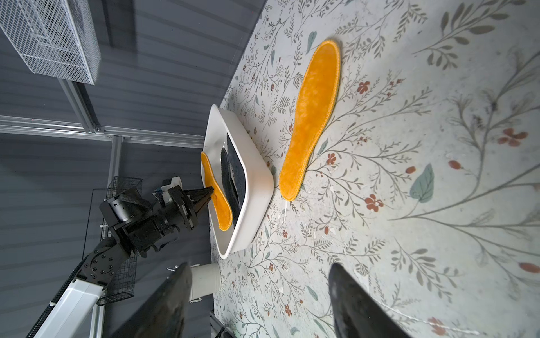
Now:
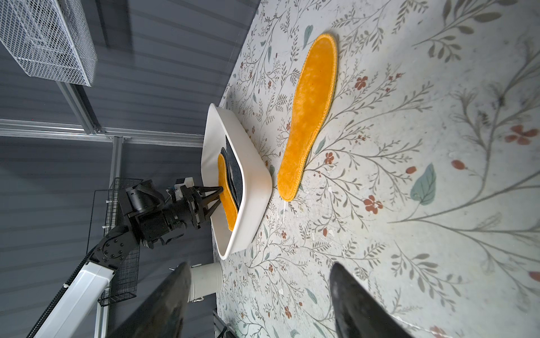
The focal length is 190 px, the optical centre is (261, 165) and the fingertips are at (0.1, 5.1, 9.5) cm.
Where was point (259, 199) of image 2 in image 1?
[261, 199]
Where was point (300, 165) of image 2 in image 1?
[302, 165]
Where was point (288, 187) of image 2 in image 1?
[290, 187]
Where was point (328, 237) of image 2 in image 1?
[330, 235]
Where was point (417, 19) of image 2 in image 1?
[417, 29]
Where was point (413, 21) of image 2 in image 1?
[413, 31]
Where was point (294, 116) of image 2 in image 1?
[297, 118]
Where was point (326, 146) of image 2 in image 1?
[328, 147]
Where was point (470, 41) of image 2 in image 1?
[466, 51]
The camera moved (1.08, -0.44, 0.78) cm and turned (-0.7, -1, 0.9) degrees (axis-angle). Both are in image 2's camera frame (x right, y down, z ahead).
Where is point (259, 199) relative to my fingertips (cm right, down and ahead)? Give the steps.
Same point in image 1: (261, 199)
Lens distortion: small
Without the rotation = (261, 199) rotated by (0.7, 1, -0.9) degrees = (265, 197)
Shift in x = 265 − 259 = 6 px, too small to triangulate
Estimated depth ≈ 35.8 cm
Right of the camera ≈ -0.4 cm
Down from the camera ≈ 6.0 cm
From the fingertips = (right, down, depth) − fingertips = (-0.4, 6.0, 35.8) − (0.1, 5.1, 9.5) = (-0.5, 0.9, 26.3) cm
Between the fingers? no
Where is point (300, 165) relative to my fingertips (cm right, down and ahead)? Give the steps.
Same point in image 1: (302, 165)
Lens distortion: small
Without the rotation = (302, 165) rotated by (0.7, 1, -0.9) degrees = (305, 162)
Shift in x = 305 − 300 = 5 px, too small to triangulate
Estimated depth ≈ 29.6 cm
Right of the camera = (x − centre x) × depth / focal length = (300 − 261) × 29.6 / 190 = 6.1 cm
Down from the camera = (y − centre y) × depth / focal length = (165 − 165) × 29.6 / 190 = 0.0 cm
From the fingertips = (right, down, depth) − fingertips = (6.1, 0.0, 29.6) − (0.1, 5.1, 9.5) = (6.0, -5.1, 20.1) cm
Between the fingers? no
